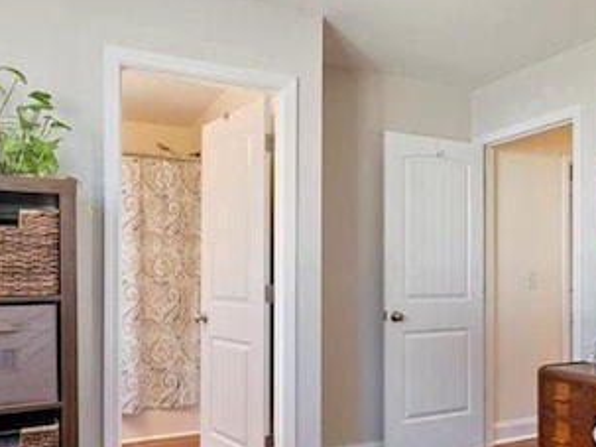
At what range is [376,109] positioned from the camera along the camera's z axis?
3.91 m

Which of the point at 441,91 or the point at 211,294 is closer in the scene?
the point at 211,294

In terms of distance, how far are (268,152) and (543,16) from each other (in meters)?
1.53

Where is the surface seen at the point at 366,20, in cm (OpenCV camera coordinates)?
(36, -103, 314)

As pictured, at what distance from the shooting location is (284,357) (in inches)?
113

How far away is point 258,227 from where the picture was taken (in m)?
3.07

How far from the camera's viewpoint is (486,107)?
4.03 meters

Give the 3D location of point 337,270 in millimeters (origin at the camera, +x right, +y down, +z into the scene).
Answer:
(257, 303, 3737)

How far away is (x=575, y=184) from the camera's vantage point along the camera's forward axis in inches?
128

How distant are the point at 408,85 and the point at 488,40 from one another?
0.76 m

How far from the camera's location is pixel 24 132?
2.31 metres

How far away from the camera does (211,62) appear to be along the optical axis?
2831 mm

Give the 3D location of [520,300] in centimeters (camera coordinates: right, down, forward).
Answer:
(164, 56, 423)

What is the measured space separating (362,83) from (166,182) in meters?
1.70

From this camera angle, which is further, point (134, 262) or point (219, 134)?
point (134, 262)

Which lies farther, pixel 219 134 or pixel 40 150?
pixel 219 134

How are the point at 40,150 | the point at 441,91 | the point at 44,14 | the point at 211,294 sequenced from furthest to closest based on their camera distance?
the point at 441,91 → the point at 211,294 → the point at 44,14 → the point at 40,150

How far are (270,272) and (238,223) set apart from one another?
0.39m

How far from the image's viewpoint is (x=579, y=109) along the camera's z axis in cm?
327

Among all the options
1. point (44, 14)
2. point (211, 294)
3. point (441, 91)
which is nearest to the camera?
point (44, 14)

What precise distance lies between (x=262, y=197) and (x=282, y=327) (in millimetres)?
665

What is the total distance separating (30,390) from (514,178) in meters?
3.45

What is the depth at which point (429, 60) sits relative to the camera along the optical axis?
12.0 feet
